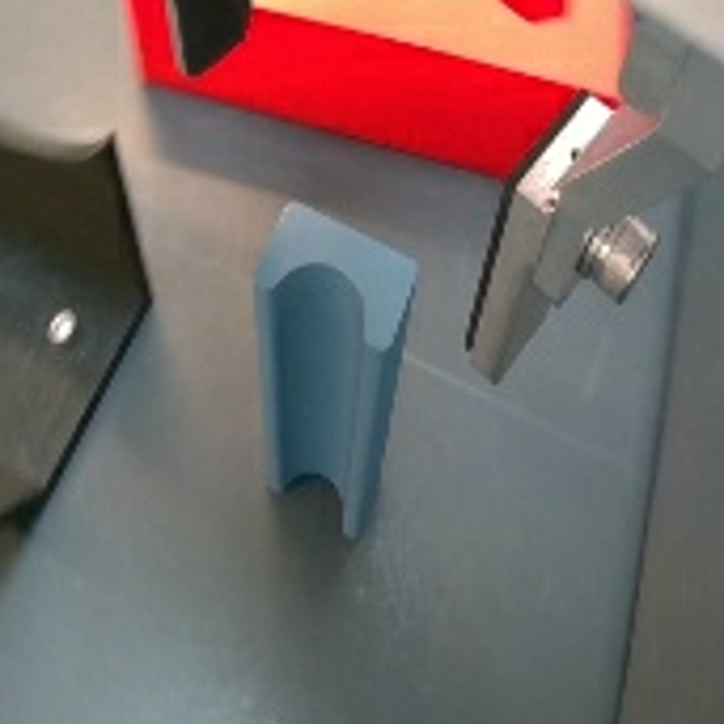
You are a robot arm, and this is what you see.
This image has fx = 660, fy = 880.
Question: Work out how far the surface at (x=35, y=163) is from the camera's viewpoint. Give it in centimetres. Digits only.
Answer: 23.5

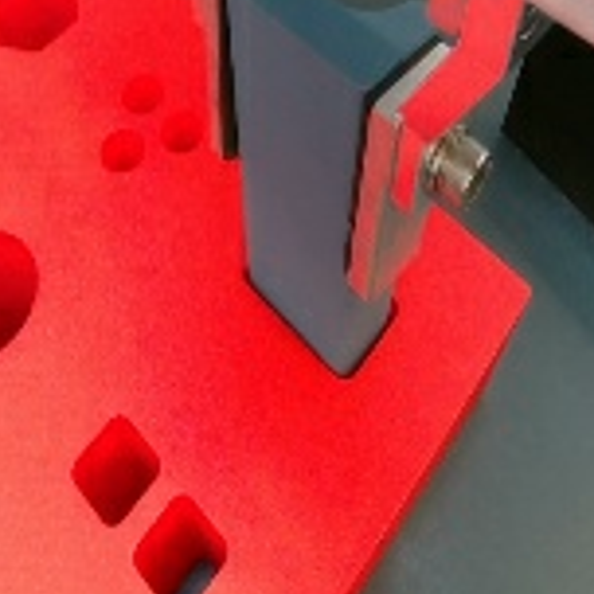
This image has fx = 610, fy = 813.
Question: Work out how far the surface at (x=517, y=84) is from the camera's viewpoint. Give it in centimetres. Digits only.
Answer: 26.5

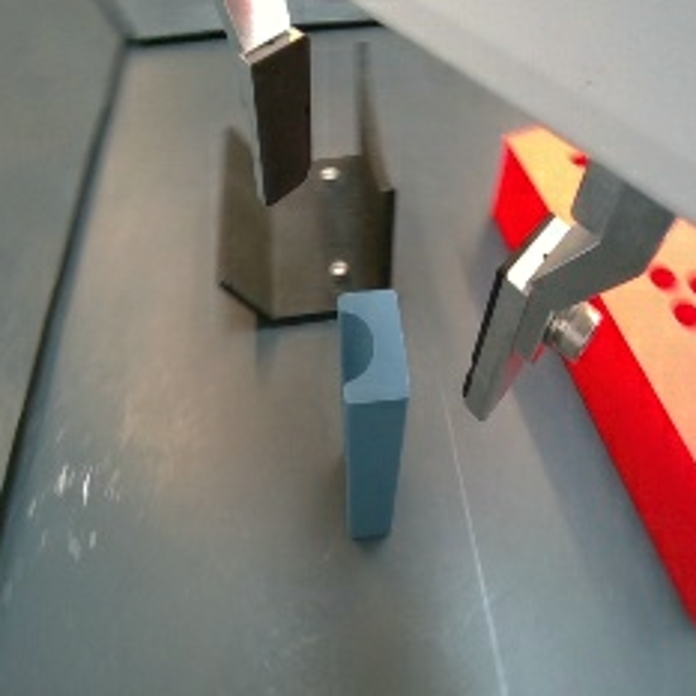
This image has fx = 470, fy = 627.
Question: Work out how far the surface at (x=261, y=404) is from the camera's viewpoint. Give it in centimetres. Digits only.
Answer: 27.9

